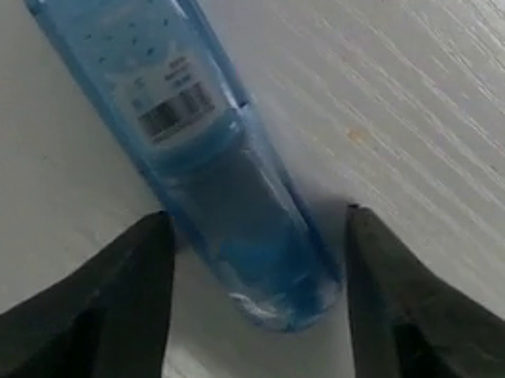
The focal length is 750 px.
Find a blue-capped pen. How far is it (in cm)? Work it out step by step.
Pixel: (111, 0)
Edge pixels: (78, 82), (200, 13)
Apparent size = √((200 - 78)² + (82 - 13)²) = 140 px
Real size ≈ 2.6 cm
Depth = focal length · real size / apparent size = 750 · 2.6 / 140 = 13.9 cm
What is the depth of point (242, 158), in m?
0.139
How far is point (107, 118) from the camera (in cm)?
14.5
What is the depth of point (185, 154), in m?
0.138
